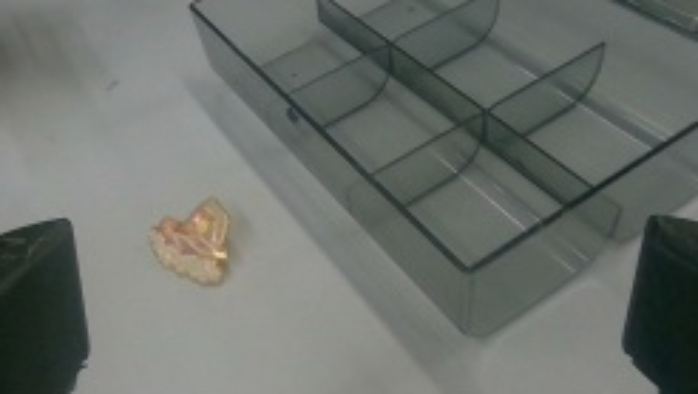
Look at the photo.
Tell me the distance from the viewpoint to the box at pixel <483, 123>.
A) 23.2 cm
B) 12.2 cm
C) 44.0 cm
A
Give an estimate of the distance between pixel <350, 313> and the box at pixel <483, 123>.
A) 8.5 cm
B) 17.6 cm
A
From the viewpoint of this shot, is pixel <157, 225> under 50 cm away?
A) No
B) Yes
B
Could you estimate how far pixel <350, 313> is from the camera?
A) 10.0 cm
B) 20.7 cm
B
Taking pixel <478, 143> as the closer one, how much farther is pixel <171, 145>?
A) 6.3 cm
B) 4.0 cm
B
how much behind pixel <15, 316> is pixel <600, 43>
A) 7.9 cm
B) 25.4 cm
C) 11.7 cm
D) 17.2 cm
D
